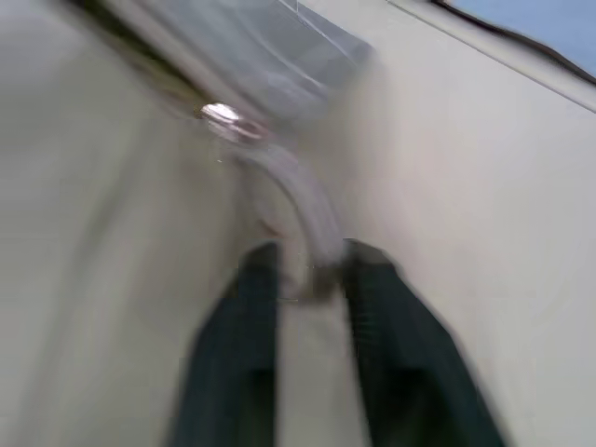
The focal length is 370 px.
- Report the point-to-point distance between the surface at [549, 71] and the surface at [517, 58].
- 19 mm.
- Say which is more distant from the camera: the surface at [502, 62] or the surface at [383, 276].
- The surface at [502, 62].
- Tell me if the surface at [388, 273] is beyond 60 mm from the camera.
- Yes.
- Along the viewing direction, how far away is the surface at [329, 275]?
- 84 mm.
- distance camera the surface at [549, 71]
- 204 mm.
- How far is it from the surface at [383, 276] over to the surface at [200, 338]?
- 38 mm.
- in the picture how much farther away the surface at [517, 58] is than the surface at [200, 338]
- 141 mm.
